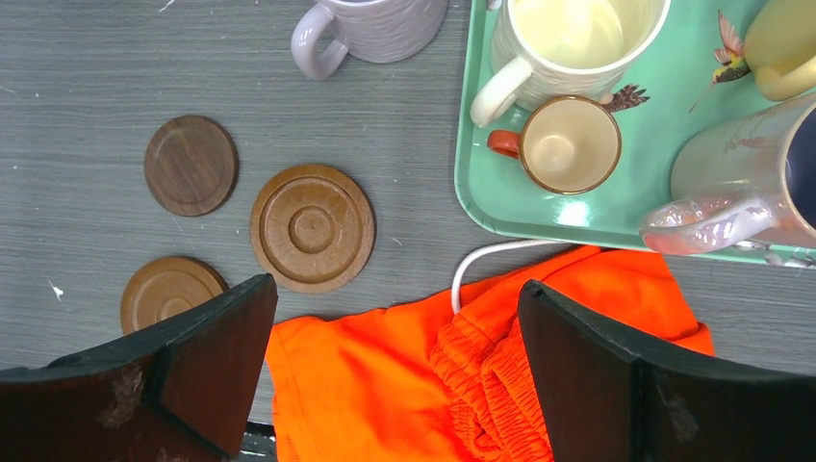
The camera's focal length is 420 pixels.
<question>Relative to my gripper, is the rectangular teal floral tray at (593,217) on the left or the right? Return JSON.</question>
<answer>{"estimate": "right"}</answer>
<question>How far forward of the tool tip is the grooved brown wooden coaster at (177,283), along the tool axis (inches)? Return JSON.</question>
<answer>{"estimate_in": 4.9}</answer>
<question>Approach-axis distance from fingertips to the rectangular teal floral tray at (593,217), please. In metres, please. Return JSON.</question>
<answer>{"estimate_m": 0.138}</answer>
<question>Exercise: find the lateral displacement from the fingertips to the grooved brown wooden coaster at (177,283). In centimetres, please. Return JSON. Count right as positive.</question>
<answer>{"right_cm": -19.9}</answer>
